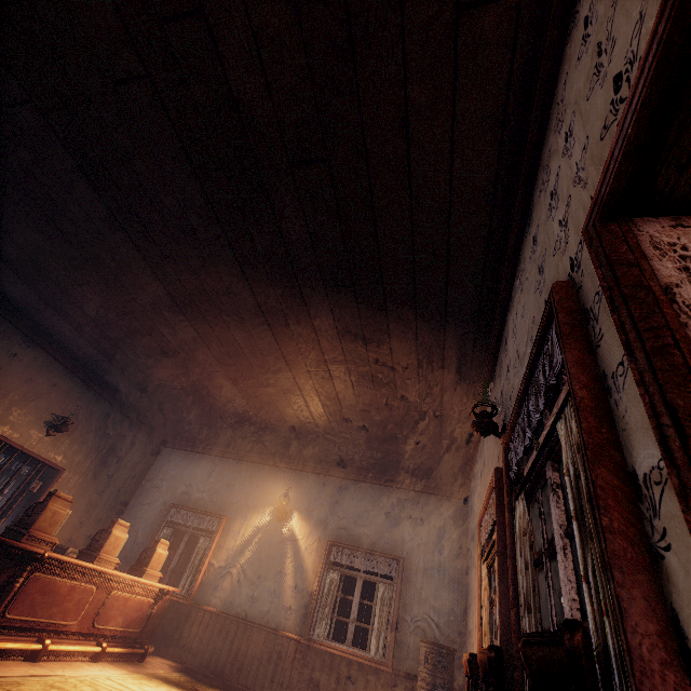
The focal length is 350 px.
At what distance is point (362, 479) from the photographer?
777 centimetres

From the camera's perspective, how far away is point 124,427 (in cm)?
828

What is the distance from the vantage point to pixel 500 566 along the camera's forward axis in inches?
99.0

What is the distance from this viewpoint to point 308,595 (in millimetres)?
6574

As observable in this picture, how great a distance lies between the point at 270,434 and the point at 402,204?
5.92m

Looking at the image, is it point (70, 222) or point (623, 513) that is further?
point (70, 222)

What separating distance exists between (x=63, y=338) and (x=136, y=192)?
4.46 m

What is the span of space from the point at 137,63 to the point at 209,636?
8.47 m

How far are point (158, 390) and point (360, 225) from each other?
6.00 meters

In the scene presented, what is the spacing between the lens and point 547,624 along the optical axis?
6.00ft

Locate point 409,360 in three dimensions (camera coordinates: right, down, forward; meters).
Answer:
(0.84, 0.19, 4.52)

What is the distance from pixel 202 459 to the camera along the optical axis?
898cm

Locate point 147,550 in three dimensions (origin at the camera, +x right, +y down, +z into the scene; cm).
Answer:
(-343, 354, 598)

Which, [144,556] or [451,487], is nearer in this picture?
[144,556]

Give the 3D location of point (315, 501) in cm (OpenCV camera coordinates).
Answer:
(-66, 349, 773)

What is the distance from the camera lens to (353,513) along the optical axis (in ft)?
24.3

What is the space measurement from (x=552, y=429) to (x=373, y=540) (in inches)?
256

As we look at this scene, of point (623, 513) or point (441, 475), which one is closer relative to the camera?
point (623, 513)

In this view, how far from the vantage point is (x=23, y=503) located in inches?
317

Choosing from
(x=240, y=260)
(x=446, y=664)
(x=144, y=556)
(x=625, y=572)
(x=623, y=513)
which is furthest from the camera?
(x=144, y=556)

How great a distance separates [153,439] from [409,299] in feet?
27.6

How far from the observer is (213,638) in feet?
20.9

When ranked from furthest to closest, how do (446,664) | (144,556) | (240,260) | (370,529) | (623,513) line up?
(370,529) > (144,556) > (446,664) > (240,260) > (623,513)
